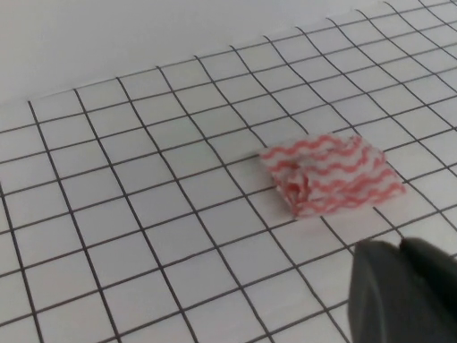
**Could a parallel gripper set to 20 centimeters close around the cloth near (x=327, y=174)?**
Yep.

